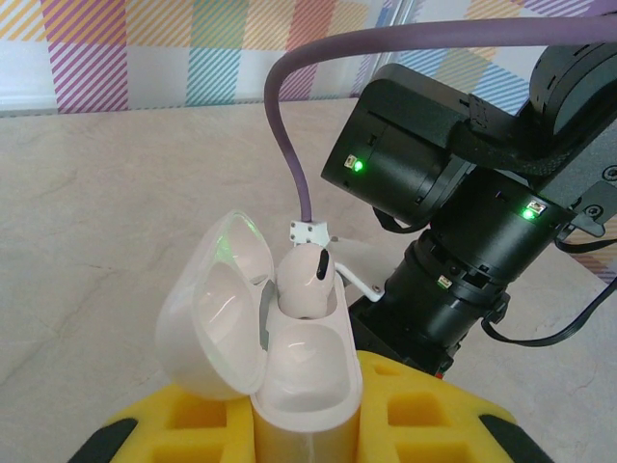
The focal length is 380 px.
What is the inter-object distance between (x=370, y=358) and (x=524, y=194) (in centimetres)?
14.2

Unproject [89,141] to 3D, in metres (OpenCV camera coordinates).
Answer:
(-0.253, -0.108, 0.445)

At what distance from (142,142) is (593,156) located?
0.46 metres

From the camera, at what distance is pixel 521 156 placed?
6.51 inches

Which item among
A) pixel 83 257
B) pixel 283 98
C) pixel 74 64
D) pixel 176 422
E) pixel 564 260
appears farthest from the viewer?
pixel 283 98

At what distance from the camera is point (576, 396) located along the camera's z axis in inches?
14.61

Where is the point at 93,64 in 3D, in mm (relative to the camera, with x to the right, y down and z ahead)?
(-264, -213, 473)

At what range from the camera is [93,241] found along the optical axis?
343 millimetres

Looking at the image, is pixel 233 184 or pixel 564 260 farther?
pixel 564 260

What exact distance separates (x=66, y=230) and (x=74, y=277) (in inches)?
2.27

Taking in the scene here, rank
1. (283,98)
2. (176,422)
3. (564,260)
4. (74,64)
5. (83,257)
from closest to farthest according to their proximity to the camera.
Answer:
(176,422) < (83,257) < (74,64) < (564,260) < (283,98)

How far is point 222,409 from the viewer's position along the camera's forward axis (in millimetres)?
68

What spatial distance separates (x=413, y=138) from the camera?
0.609 feet

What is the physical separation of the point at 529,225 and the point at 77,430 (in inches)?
11.28

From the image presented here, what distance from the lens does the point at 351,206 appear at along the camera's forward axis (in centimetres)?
50.0

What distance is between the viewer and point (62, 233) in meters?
0.34

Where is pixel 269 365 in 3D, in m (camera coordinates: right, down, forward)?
(-0.006, 0.025, 0.072)

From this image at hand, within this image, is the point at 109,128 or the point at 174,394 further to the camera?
the point at 109,128

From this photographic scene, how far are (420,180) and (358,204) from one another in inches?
12.65

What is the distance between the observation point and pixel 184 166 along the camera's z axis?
1.515 ft

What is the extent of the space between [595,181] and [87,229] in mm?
377

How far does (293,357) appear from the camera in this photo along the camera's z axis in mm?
74

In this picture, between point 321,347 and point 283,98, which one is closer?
point 321,347
